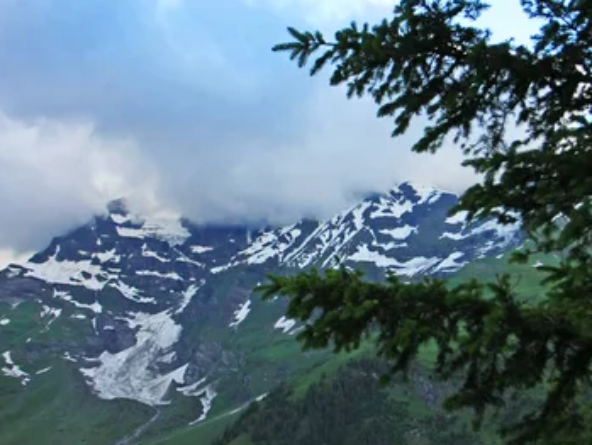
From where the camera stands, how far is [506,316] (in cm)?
577

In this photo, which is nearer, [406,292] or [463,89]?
[406,292]

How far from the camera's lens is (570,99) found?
7.25m

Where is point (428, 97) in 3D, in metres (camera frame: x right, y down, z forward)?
(1.65, -1.55, 7.67)

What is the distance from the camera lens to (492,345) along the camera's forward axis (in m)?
5.85

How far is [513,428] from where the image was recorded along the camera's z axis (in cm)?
662

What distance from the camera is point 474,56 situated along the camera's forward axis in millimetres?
6916

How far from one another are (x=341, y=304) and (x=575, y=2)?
5132mm

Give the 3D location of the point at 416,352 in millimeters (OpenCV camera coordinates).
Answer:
(1242, 1324, 6399)

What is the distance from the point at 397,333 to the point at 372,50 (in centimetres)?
316

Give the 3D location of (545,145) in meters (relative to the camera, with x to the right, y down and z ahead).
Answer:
(3.08, -0.95, 7.48)

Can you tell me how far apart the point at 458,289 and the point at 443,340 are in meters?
0.52

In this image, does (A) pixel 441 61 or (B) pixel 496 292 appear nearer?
(B) pixel 496 292

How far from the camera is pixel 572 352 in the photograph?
6038 millimetres

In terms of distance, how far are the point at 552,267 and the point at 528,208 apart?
29.4 inches

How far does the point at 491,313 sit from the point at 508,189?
6.27 feet

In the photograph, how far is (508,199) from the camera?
7.13 meters

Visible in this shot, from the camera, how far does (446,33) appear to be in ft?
23.5

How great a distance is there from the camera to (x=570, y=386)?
612 cm

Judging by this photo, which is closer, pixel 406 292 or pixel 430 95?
pixel 406 292

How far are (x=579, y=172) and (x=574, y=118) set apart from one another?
3.90 ft
